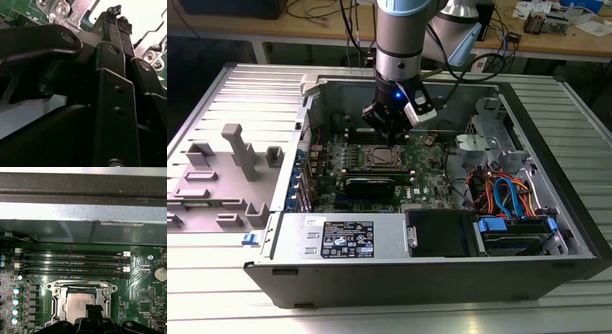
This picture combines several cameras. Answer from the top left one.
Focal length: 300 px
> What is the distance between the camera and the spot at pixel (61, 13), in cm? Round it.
Roughly 19 centimetres.
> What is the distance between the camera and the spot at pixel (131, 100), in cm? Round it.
Roughly 9 centimetres.
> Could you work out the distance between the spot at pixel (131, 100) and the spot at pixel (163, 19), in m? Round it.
Roughly 0.11 metres.
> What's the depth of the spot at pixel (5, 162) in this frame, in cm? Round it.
Roughly 7 centimetres.
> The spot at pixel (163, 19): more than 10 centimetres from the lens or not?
Yes.
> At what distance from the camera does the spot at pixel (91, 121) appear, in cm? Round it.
Roughly 8 centimetres.
